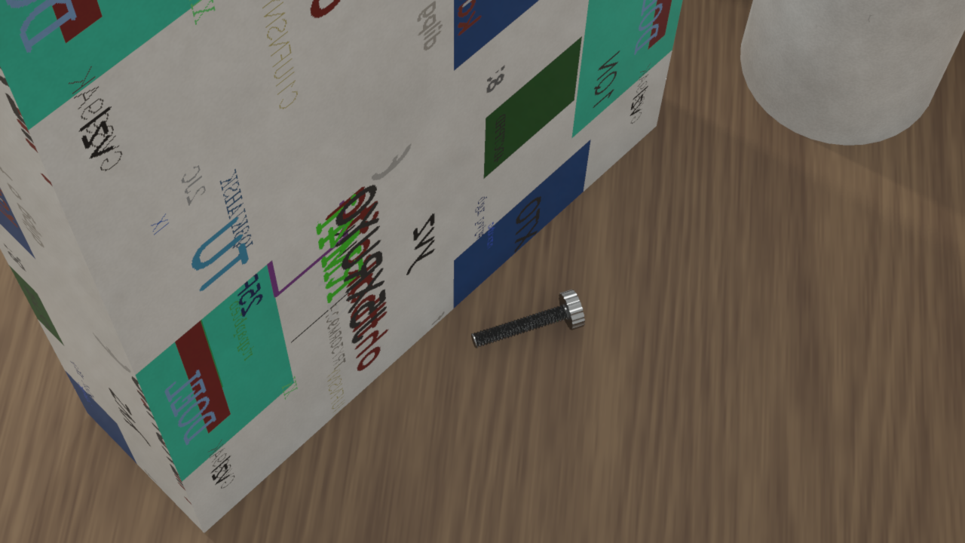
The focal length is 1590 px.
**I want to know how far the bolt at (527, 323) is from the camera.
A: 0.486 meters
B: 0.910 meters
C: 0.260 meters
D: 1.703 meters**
A: 0.486 meters

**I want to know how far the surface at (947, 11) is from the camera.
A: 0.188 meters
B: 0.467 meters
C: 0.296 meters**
B: 0.467 meters

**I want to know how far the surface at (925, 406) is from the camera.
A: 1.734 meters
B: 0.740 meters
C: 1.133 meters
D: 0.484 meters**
D: 0.484 meters

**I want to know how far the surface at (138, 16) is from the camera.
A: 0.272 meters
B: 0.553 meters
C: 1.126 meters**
A: 0.272 meters

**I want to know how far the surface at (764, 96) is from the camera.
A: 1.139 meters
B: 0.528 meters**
B: 0.528 meters

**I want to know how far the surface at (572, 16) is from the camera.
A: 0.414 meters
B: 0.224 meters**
A: 0.414 meters

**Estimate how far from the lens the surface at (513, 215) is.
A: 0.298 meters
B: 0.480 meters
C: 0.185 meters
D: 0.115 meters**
B: 0.480 meters

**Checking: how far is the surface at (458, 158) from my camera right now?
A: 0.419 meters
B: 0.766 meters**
A: 0.419 meters

